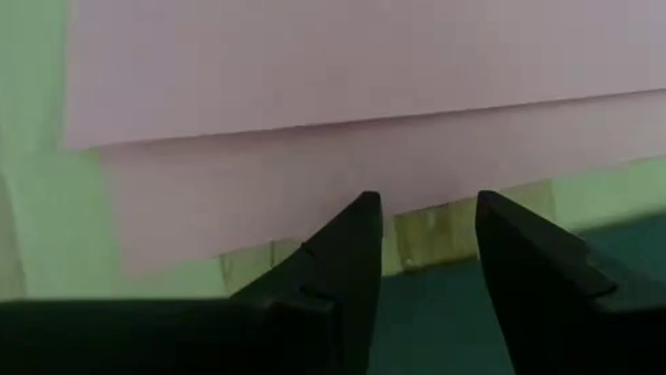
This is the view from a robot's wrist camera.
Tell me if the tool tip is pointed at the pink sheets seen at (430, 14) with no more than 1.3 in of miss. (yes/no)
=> no
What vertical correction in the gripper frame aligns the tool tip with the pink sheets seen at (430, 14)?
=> 1.9 in up
